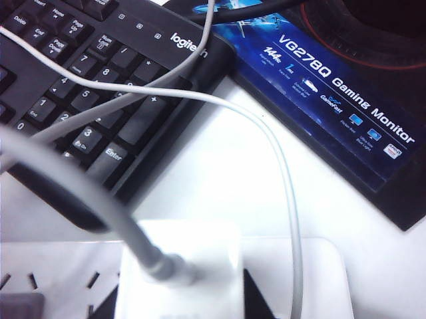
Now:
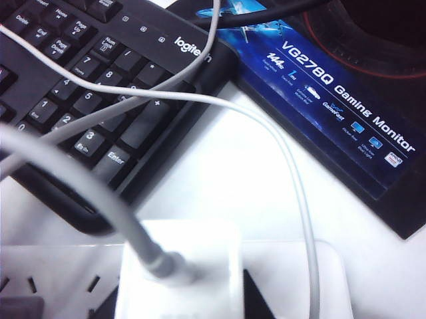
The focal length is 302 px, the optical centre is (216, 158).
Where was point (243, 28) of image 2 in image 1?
[240, 23]
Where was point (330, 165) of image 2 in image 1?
[328, 158]
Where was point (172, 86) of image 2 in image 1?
[168, 82]
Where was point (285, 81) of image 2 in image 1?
[282, 75]
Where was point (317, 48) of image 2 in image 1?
[315, 41]
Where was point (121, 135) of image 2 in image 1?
[118, 131]
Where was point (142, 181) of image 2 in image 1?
[140, 178]
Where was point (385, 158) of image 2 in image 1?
[384, 150]
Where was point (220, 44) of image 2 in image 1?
[216, 39]
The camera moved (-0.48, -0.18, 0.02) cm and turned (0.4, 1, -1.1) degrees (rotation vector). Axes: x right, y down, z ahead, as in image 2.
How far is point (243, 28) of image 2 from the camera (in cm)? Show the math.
In image 1: (240, 23)
Lens distortion: small
Corrected for the turn = (240, 23) rotated by (-0.4, -1, 1.1) degrees = (237, 26)
Disparity in x = 237 − 243 = -6 px, too small to triangulate
Depth ≈ 23.1 cm
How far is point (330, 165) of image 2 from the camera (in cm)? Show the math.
In image 1: (328, 158)
Lens distortion: small
Corrected for the turn = (328, 158) rotated by (-0.4, -1, 1.1) degrees = (322, 162)
Disparity in x = 322 − 330 = -8 px, too small to triangulate
Depth ≈ 19.2 cm
